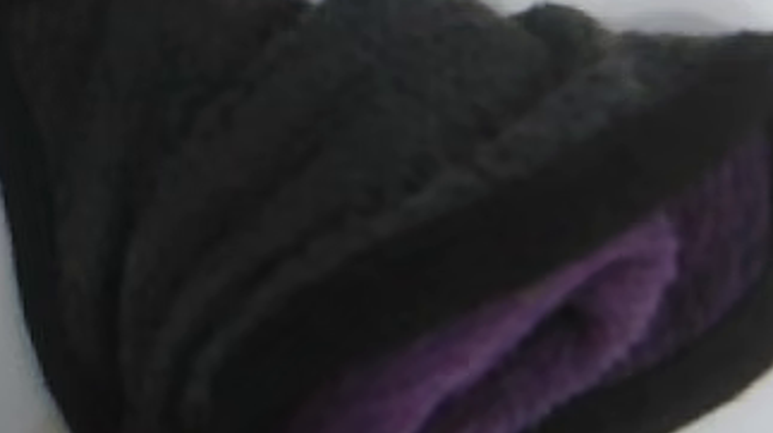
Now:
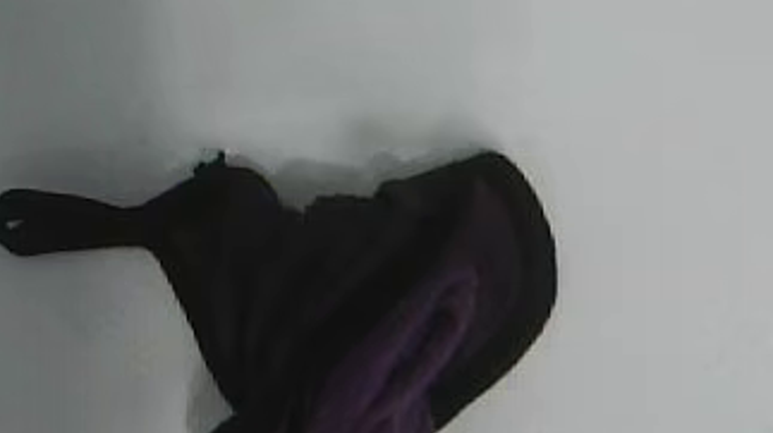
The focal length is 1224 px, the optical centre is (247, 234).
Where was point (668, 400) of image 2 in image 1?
out of view
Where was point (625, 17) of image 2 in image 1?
out of view
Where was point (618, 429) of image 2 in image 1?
out of view
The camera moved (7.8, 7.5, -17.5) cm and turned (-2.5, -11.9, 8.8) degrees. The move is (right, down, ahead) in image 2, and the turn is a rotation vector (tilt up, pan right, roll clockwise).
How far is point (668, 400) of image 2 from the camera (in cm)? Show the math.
Same point in image 1: out of view, so can't triangulate
Depth: about 25.8 cm
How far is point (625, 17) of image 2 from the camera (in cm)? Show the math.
Same point in image 1: out of view, so can't triangulate
Depth: about 25.9 cm
